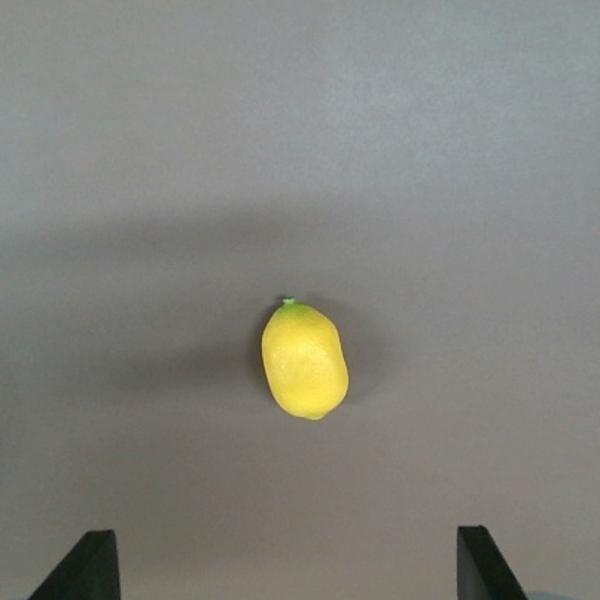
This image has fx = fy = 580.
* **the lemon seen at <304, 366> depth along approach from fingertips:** 24 centimetres.
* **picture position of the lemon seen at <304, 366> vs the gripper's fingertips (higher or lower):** Higher.
